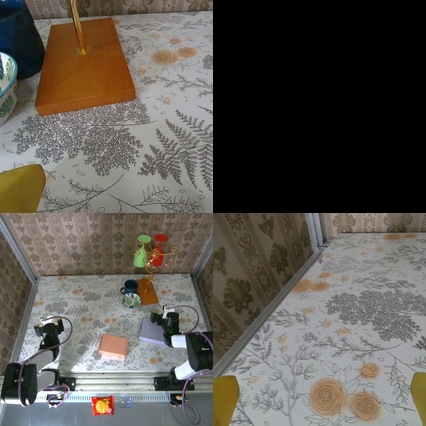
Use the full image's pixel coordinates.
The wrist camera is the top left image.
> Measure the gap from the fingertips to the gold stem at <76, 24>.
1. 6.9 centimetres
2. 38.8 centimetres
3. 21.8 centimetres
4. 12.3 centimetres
3
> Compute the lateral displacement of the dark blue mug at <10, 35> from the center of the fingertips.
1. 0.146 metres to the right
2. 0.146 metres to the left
2
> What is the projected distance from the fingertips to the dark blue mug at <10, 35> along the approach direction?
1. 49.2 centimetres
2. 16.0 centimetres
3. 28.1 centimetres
2
